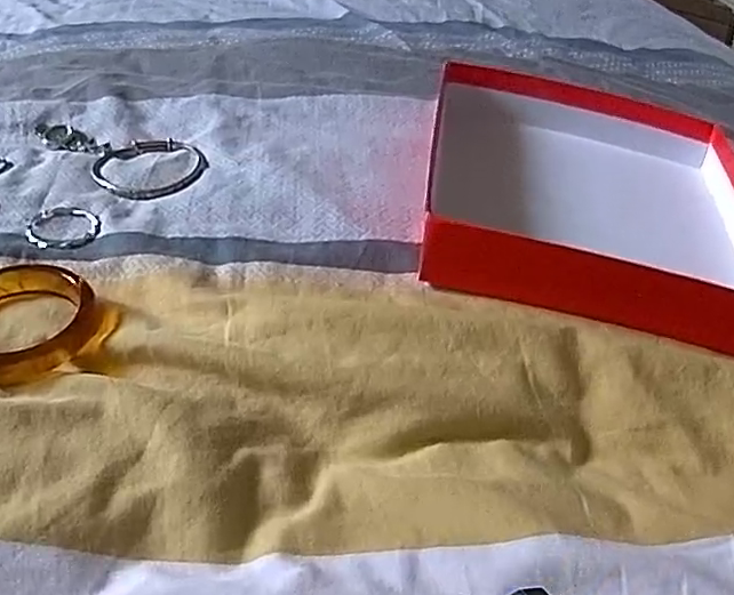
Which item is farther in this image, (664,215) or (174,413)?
(664,215)

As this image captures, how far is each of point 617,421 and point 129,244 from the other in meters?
0.251

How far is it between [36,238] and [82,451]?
0.157m

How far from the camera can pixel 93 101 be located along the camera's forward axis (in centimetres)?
48.5

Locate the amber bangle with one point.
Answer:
[20, 326]

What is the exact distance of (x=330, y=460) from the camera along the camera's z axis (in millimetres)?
258

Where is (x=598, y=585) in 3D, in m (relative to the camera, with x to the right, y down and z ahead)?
(0.082, 0.092, 0.215)

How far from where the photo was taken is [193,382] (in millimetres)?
277

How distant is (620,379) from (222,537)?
0.178 meters

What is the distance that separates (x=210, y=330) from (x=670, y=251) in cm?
27.0

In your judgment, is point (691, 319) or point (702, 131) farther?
point (702, 131)

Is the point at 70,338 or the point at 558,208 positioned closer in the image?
the point at 70,338

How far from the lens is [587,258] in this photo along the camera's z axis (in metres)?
0.309

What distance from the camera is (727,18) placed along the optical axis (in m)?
1.649

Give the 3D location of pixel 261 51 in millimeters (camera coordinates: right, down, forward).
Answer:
(-84, -219, 596)

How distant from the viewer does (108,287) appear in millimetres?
320

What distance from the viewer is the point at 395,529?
23.3cm

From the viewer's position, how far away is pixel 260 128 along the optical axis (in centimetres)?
46.2
